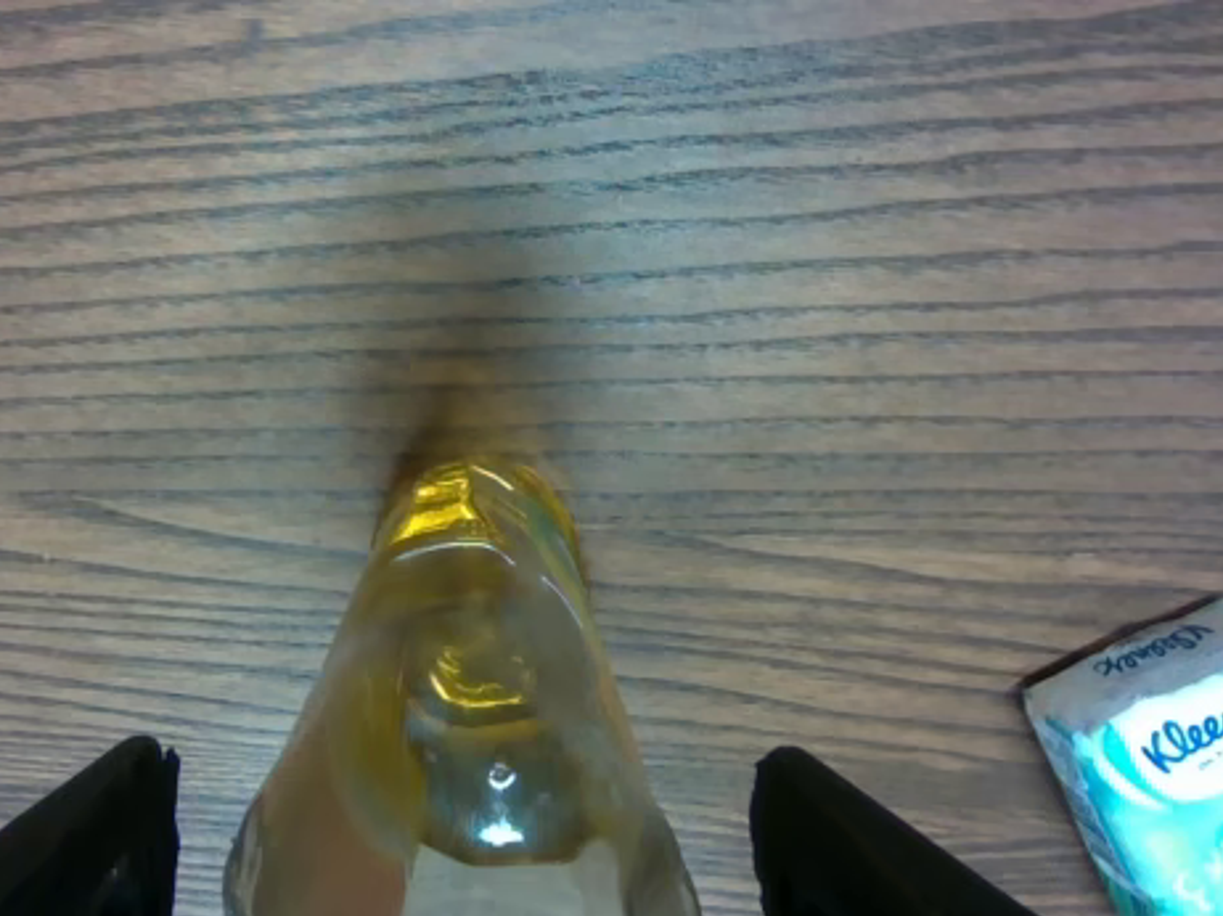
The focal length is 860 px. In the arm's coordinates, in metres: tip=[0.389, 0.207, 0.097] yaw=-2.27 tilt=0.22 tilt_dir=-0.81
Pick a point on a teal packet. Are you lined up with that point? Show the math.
Teal packet: pixel (1187, 724)
Spot straight below the gripper: (476, 533)
Offset right in the picture ≈ 0.147 m
Offset up in the picture ≈ -0.032 m
Picture right, in the arm's axes = (cos(yaw), sin(yaw)) = (cos(-2.27), sin(-2.27)) = (-0.644, -0.765)
Picture up, in the arm's axes = (-sin(yaw), cos(yaw)) = (0.765, -0.644)
Move = offset right * picture right + offset up * picture up = 0.147 * (-0.644, -0.765) + (-0.032) * (0.765, -0.644) = (-0.119, -0.092) m
New position = tip + move = (0.389, 0.207) + (-0.119, -0.092) = (0.270, 0.115) m
Distance to move = sqrt((-0.119)^2 + (-0.092)^2) = 0.150 m
Lined up (within 0.02 m)? 0.150 >= 0.02, so no
